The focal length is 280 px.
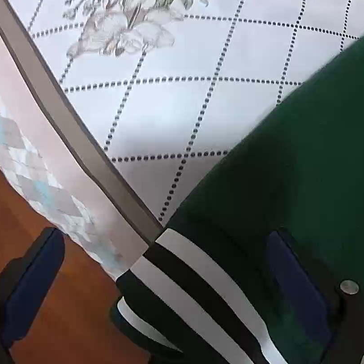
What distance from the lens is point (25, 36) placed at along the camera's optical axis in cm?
17.8

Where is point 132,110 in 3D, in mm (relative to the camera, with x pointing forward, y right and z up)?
(190, -36, 52)

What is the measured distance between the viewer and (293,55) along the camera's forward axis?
0.204 metres

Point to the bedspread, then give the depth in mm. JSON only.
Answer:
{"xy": [207, 50], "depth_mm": 193}

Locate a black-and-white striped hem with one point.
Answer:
(207, 296)

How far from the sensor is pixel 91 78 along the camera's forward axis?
186 millimetres

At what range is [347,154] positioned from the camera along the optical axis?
15.4cm

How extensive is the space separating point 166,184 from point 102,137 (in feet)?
0.191

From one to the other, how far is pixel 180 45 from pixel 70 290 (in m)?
0.742

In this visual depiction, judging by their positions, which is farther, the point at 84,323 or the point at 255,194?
the point at 84,323

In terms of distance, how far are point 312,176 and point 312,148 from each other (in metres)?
0.018

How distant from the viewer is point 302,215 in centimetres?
15.0

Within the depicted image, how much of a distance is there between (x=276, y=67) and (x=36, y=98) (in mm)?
200

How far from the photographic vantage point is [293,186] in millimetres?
152

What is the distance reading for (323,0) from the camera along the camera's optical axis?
204mm

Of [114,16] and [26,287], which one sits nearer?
[26,287]

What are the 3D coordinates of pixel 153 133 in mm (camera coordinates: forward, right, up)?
(192, -21, 35)

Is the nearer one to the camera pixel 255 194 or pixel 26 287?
pixel 26 287

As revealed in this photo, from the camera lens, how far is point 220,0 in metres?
0.191
